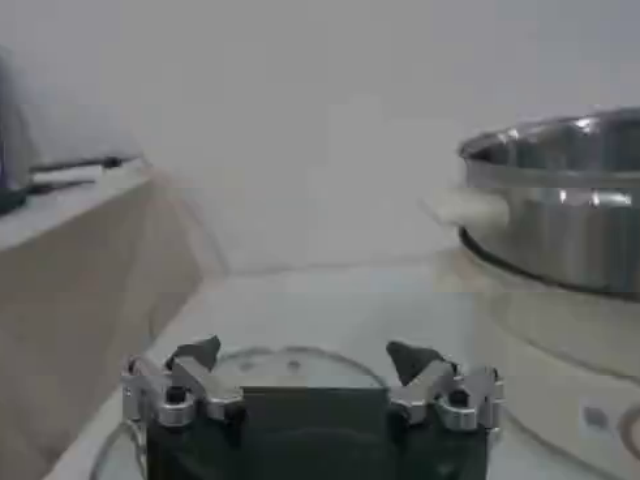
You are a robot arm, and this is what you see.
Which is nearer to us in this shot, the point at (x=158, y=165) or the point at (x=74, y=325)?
point at (x=158, y=165)
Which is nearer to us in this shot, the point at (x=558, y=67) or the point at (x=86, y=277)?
point at (x=558, y=67)
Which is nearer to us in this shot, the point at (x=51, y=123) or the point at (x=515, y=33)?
point at (x=515, y=33)
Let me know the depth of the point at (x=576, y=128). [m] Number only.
0.462
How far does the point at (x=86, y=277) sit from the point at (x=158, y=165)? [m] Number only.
0.292
